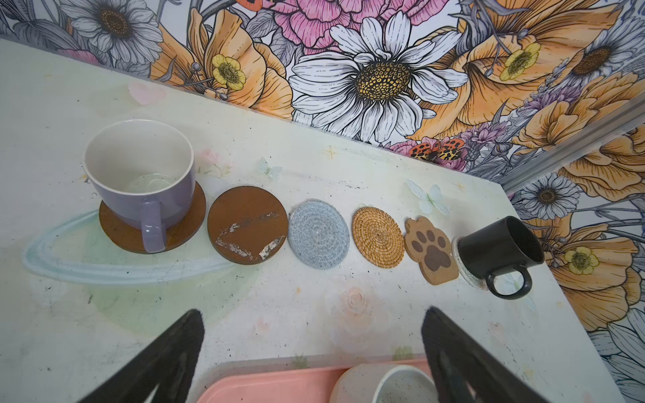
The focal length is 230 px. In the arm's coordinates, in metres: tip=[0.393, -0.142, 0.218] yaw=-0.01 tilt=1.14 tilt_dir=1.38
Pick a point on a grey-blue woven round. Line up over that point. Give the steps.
Grey-blue woven round: at (319, 231)
Going straight down, the gripper lands at: (242, 357)
Gap right in the image ≈ 0.088 m
Gap up in the image ≈ 0.154 m
Image right, in the arm's axes = (cos(yaw), sin(yaw)) = (cos(-0.01), sin(-0.01)) = (1.000, -0.010)
Image up, in the arm's axes = (-sin(yaw), cos(yaw)) = (0.010, 1.000)
Move = gap right * image right + gap up * image up = 0.088 * (1.000, -0.010) + 0.154 * (0.010, 1.000) = (0.090, 0.153) m
Goal = tip + move = (0.393, -0.142) + (0.090, 0.153) = (0.483, 0.011) m
Distance to move = sqrt(0.090^2 + 0.153^2) = 0.178 m
Lined up before moving (within 0.02 m)? 0.178 >= 0.02, so no
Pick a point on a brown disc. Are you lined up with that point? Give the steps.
Brown disc: at (247, 221)
Going straight down, the gripper lands at: (242, 357)
Gap right in the image ≈ -0.021 m, ignoring height (the point only appears right of the landing spot because of the viewpoint)
Gap up in the image ≈ 0.145 m
Image right, in the arm's axes = (cos(yaw), sin(yaw)) = (cos(-0.01), sin(-0.01)) = (1.000, -0.010)
Image up, in the arm's axes = (-sin(yaw), cos(yaw)) = (0.010, 1.000)
Move = gap right * image right + gap up * image up = -0.021 * (1.000, -0.010) + 0.145 * (0.010, 1.000) = (-0.020, 0.145) m
Goal = tip + move = (0.393, -0.142) + (-0.020, 0.145) = (0.373, 0.003) m
Distance to move = sqrt((-0.020)^2 + 0.145^2) = 0.146 m
Lined up (within 0.02 m)? 0.146 >= 0.02, so no
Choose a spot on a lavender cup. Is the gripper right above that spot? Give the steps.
Lavender cup: at (137, 155)
Going straight down, the gripper lands at: (242, 357)
Gap right in the image ≈ -0.155 m
Gap up in the image ≈ 0.174 m
Image right, in the arm's axes = (cos(yaw), sin(yaw)) = (cos(-0.01), sin(-0.01)) = (1.000, -0.010)
Image up, in the arm's axes = (-sin(yaw), cos(yaw)) = (0.010, 1.000)
Move = gap right * image right + gap up * image up = -0.155 * (1.000, -0.010) + 0.174 * (0.010, 1.000) = (-0.153, 0.176) m
Goal = tip + move = (0.393, -0.142) + (-0.153, 0.176) = (0.240, 0.034) m
Distance to move = sqrt((-0.153)^2 + 0.176^2) = 0.233 m
Lined up (within 0.02 m)? 0.233 >= 0.02, so no
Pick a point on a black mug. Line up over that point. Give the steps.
Black mug: at (500, 249)
Going straight down, the gripper lands at: (242, 357)
Gap right in the image ≈ 0.394 m
Gap up in the image ≈ 0.141 m
Image right, in the arm's axes = (cos(yaw), sin(yaw)) = (cos(-0.01), sin(-0.01)) = (1.000, -0.010)
Image up, in the arm's axes = (-sin(yaw), cos(yaw)) = (0.010, 1.000)
Move = gap right * image right + gap up * image up = 0.394 * (1.000, -0.010) + 0.141 * (0.010, 1.000) = (0.395, 0.137) m
Goal = tip + move = (0.393, -0.142) + (0.395, 0.137) = (0.788, -0.005) m
Distance to move = sqrt(0.395^2 + 0.137^2) = 0.418 m
Lined up before moving (within 0.02 m)? 0.418 >= 0.02, so no
